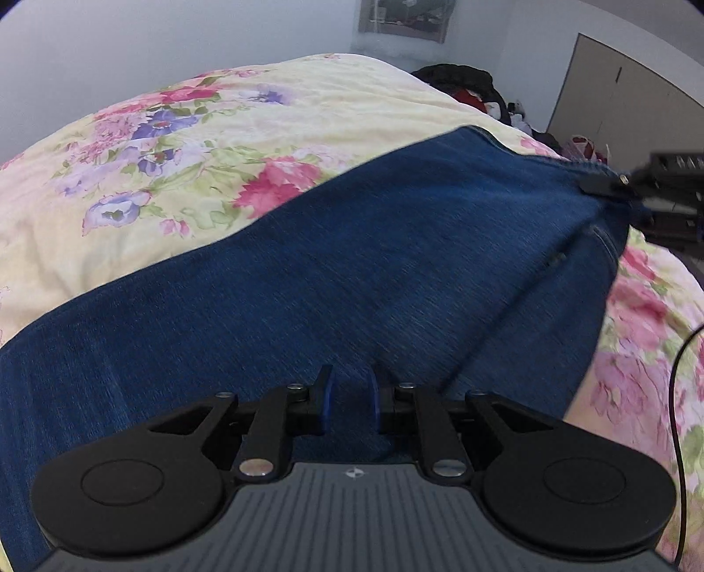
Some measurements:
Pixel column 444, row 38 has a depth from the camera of 1.84m.
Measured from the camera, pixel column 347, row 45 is 1.60m away.
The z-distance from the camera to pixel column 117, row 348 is 0.17m.
